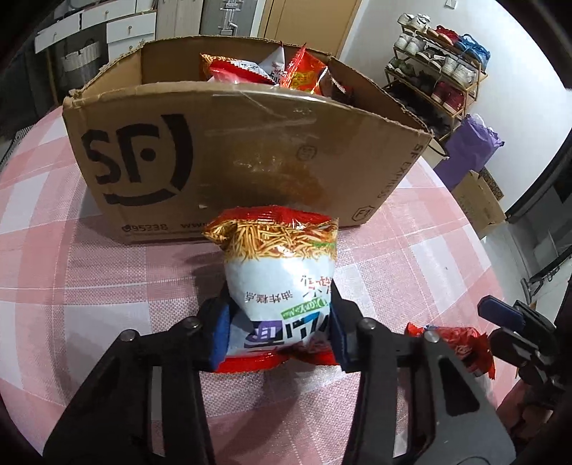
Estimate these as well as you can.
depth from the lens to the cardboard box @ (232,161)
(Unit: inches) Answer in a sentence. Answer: The distance between the lens and the cardboard box @ (232,161) is 3.9 inches.
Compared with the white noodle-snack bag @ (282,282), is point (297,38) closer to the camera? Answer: No
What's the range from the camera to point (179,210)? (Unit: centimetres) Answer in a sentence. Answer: Seen from the camera, point (179,210) lies at a depth of 12.0 centimetres.
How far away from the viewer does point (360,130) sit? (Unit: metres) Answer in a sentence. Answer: The camera is separated from point (360,130) by 0.098 metres.
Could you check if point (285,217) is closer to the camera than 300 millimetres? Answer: Yes
